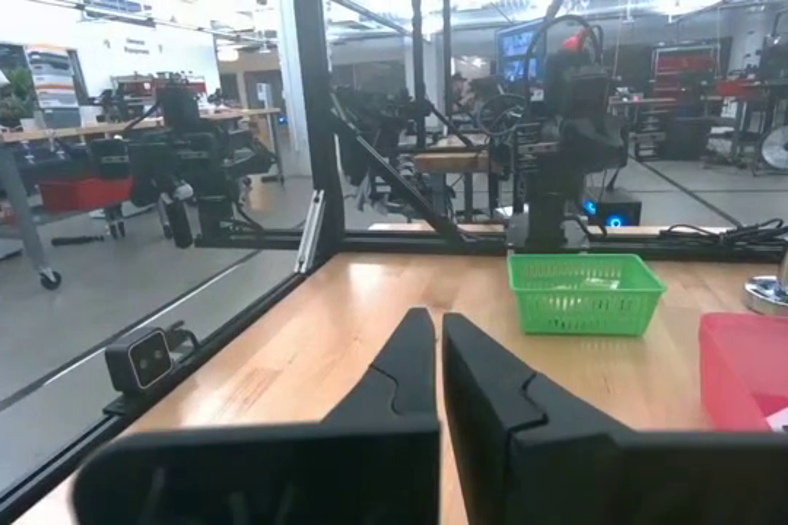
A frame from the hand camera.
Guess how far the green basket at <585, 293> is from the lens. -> 47.5 centimeters
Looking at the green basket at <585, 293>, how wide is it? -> 14.1 centimeters
